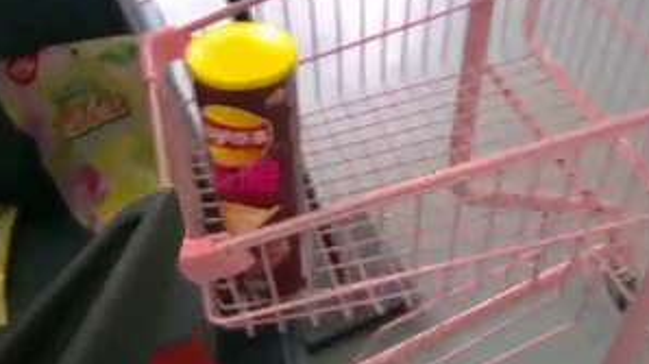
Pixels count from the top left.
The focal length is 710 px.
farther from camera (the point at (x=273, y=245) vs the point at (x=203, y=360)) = The point at (x=203, y=360)
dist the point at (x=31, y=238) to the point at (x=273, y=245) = 45 centimetres
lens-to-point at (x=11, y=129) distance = 82 centimetres
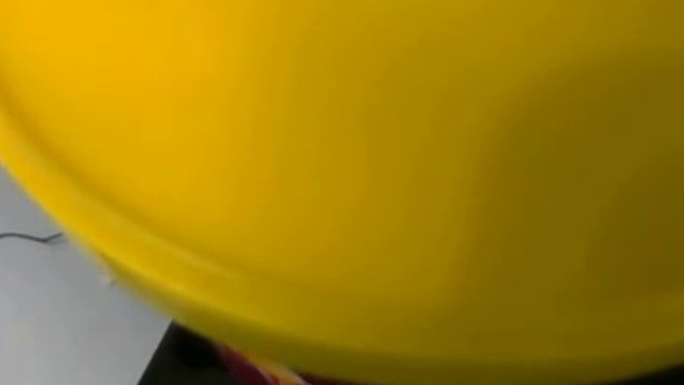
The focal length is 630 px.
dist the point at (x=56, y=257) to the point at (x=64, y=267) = 3 centimetres
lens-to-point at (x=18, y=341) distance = 131 centimetres
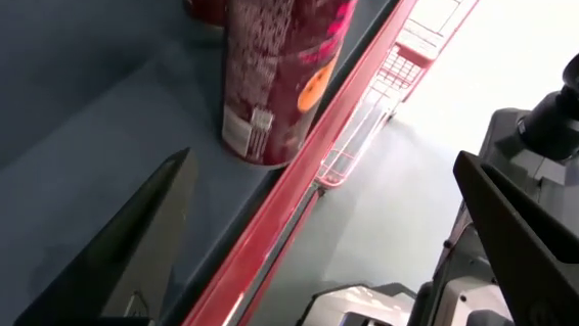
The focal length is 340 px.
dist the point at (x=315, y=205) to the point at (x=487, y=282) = 91 centimetres
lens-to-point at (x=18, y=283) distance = 18 centimetres
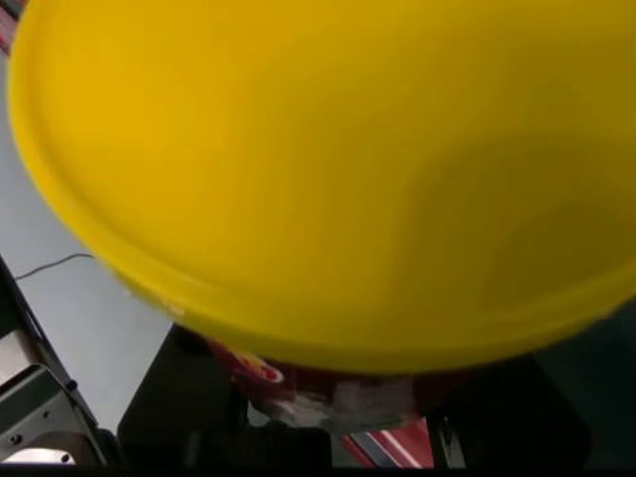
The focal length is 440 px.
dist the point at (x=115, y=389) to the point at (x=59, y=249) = 54 centimetres
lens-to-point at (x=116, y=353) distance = 127 centimetres
